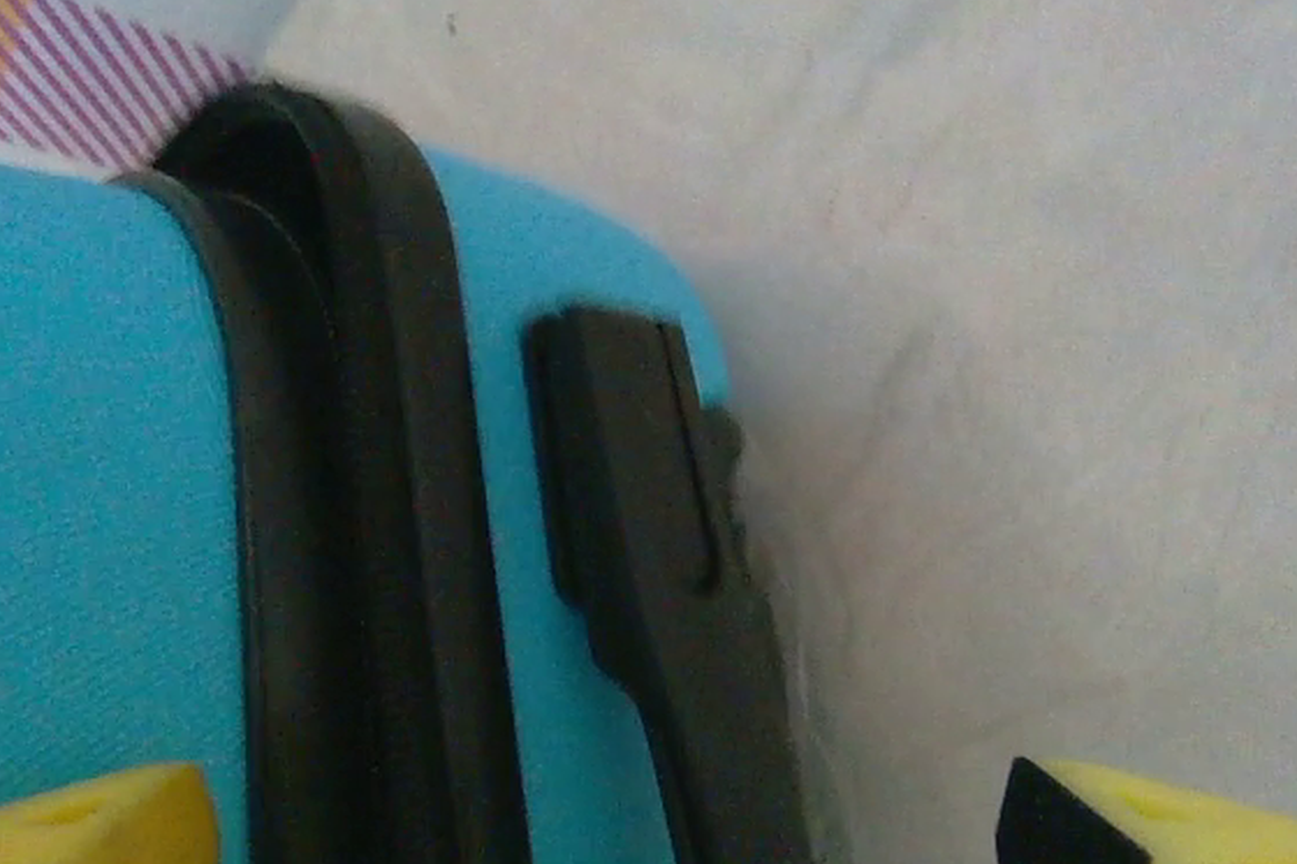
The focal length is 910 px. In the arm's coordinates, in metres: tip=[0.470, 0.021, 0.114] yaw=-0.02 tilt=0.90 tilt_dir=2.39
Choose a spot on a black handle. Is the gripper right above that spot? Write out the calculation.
Black handle: pixel (665, 649)
Spot straight below the gripper: (807, 748)
Gap right in the picture ≈ -0.009 m
Gap up in the picture ≈ 0.014 m
Picture right, in the arm's axes = (cos(yaw), sin(yaw)) = (cos(-0.02), sin(-0.02)) = (1.000, -0.020)
Picture up, in the arm's axes = (-sin(yaw), cos(yaw)) = (0.020, 1.000)
Move = gap right · picture right + gap up · picture up = -0.009 · (1.000, -0.020) + 0.014 · (0.020, 1.000) = (-0.009, 0.014) m
Goal = tip + move = (0.470, 0.021) + (-0.009, 0.014) = (0.461, 0.035) m
Distance to move = √((-0.009)² + 0.014²) = 0.017 m
Lined up (within 0.02 m)? 0.017 < 0.02, so yes
